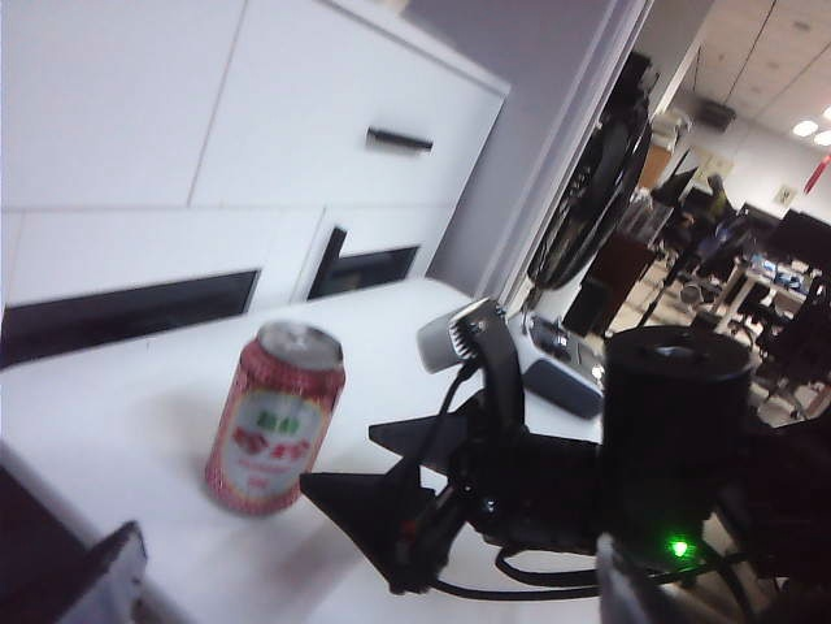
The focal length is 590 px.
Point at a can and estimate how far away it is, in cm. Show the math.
Location: (275, 417)
Edge pixels: (245, 516), (307, 324)
Apparent span = sqrt((307 - 245)**2 + (516 - 324)**2) = 202 px
Physical span ~ 12.5 cm
Distance = focal length * physical span / apparent span = 590 * 12.5 / 202 = 36.5 cm
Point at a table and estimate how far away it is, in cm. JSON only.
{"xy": [116, 428], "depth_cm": 39.3}
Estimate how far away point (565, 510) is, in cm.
28.1
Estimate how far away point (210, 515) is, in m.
0.361
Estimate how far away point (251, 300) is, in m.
0.630
